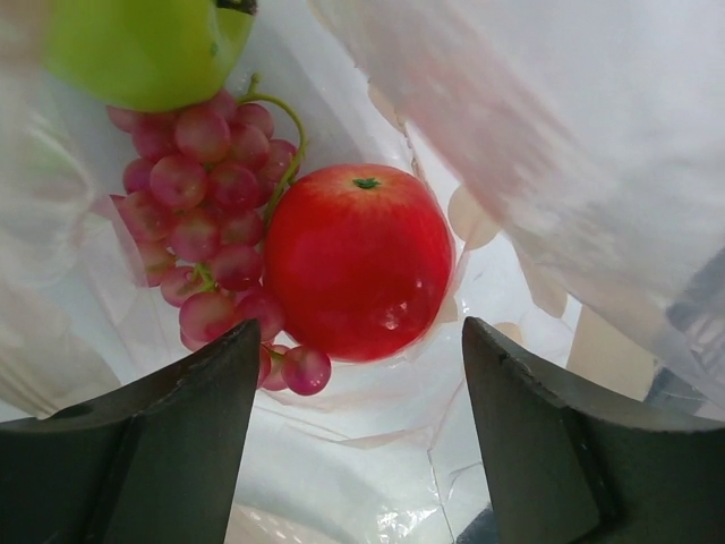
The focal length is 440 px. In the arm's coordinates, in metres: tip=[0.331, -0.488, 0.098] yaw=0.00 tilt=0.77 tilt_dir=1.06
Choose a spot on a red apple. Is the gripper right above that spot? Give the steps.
Red apple: at (357, 261)
Going straight down, the gripper lands at: (354, 321)
Gap right in the picture ≈ 0.002 m
Gap up in the picture ≈ 0.021 m
Picture right, in the arm's axes = (cos(yaw), sin(yaw)) = (cos(0.00), sin(0.00)) = (1.000, 0.000)
Picture up, in the arm's axes = (-sin(yaw), cos(yaw)) = (0.000, 1.000)
Move = gap right · picture right + gap up · picture up = 0.002 · (1.000, 0.000) + 0.021 · (0.000, 1.000) = (0.002, 0.021) m
New position = tip + move = (0.331, -0.488) + (0.002, 0.021) = (0.333, -0.467) m
Length of the move = √(0.002² + 0.021²) = 0.021 m
Lined up (within 0.02 m)? 0.021 ≥ 0.02, so no
